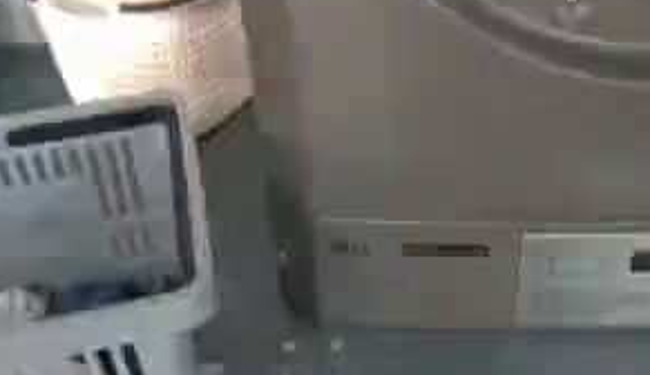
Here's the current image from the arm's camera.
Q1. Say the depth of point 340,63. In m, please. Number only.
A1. 0.368

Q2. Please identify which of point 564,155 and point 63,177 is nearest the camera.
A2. point 564,155

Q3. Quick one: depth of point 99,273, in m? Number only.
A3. 0.518

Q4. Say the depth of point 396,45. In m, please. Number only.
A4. 0.359

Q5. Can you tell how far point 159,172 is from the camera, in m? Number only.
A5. 0.488

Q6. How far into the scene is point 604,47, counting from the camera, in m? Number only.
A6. 0.350

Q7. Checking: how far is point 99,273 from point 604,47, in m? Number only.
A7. 0.359

